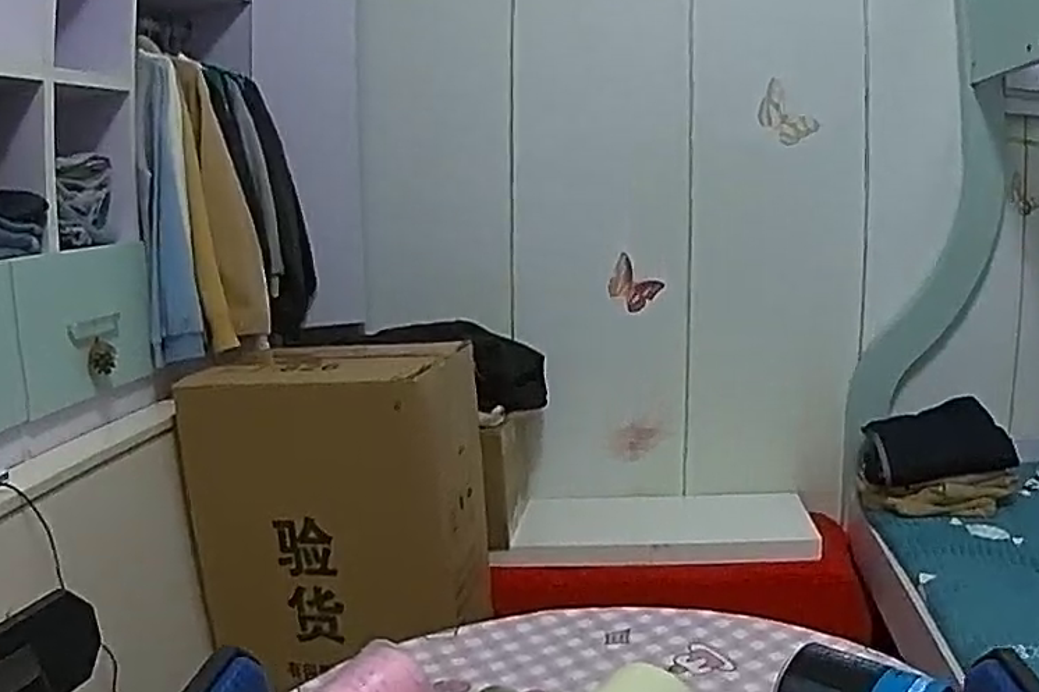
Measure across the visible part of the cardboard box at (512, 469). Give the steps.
Real size ≈ 24.2 cm
Opposite edges: (510, 412), (515, 526)
Size in the image = √((515 − 510)² + (526 − 412)²) = 114 px
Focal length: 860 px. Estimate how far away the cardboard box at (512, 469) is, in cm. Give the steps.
Depth = focal length × real size ÷ size in the image = 860 × 24.2 ÷ 114 = 182.6 cm
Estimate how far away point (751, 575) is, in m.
1.67
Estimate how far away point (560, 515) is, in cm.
194.2
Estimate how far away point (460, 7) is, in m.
1.81
